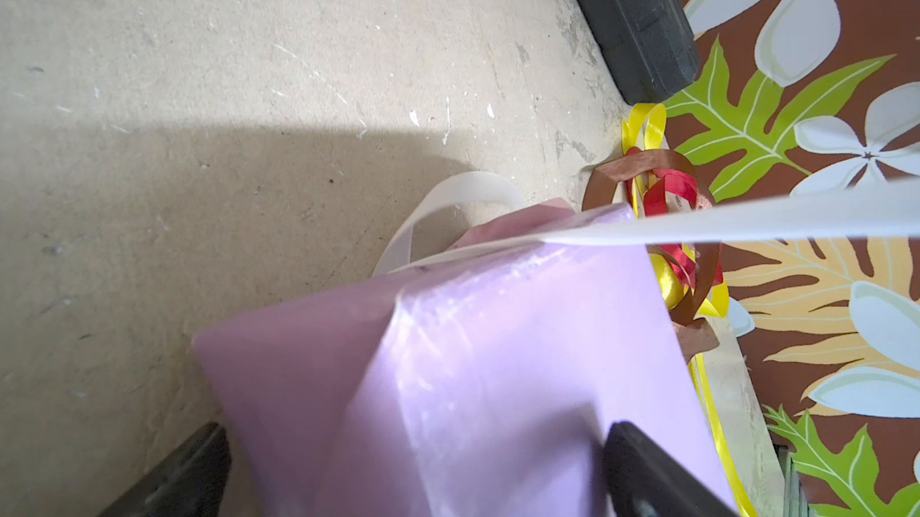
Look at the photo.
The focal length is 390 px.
<question>Alignment to the lilac gift box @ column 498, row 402, two components please: lateral and vertical.</question>
<answer>0.6 inches to the right / 1.0 inches up</answer>
